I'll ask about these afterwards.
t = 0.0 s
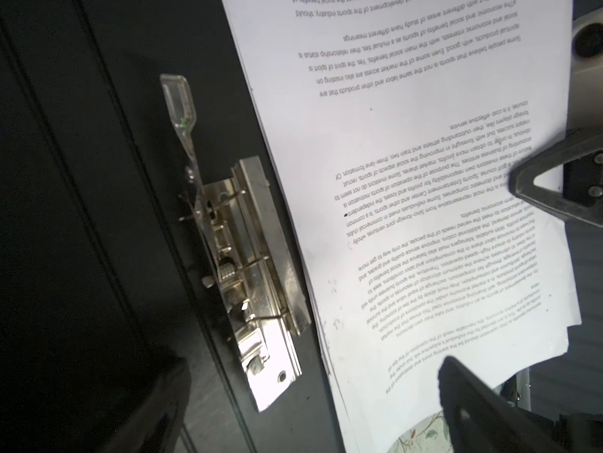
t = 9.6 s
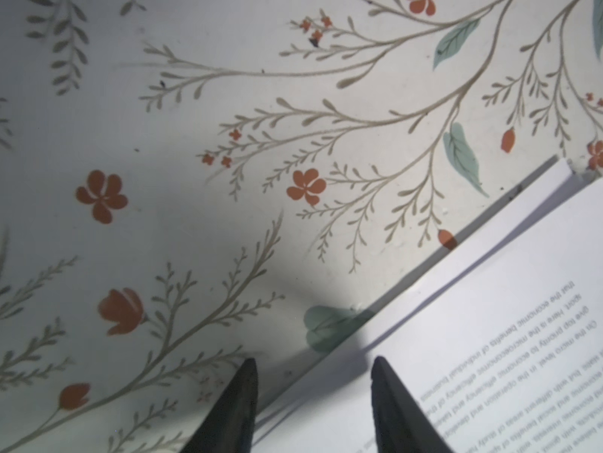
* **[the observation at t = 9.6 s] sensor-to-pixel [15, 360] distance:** 9.4cm.
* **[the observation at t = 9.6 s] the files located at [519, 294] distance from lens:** 10.9cm.
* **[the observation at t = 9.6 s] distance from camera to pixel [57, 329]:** 9.5cm.
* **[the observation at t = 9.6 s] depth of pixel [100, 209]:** 9.6cm.
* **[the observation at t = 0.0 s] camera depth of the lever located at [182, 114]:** 9.5cm.
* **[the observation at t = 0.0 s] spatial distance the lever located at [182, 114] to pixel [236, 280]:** 6.3cm.
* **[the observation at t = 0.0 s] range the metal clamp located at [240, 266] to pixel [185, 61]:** 8.0cm.
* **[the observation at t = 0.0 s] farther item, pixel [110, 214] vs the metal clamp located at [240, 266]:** The metal clamp located at [240, 266].
